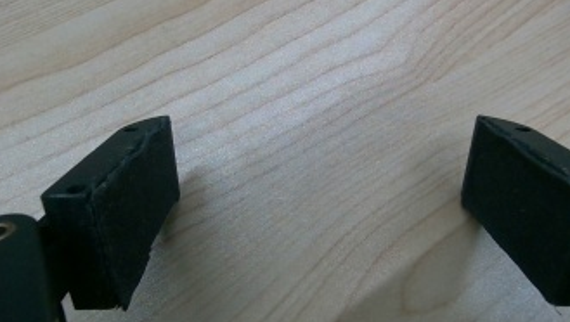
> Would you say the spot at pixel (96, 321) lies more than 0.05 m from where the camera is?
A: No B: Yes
B
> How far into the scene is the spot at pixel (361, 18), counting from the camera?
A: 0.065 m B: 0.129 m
B
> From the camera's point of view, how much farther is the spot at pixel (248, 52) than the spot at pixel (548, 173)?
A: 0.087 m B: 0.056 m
B
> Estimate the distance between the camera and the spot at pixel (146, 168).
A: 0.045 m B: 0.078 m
B
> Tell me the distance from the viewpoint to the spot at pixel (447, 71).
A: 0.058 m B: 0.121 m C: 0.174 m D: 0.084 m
B
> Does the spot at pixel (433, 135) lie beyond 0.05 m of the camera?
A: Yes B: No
A
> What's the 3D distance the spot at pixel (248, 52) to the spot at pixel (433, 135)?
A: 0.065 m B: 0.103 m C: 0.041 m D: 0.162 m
A
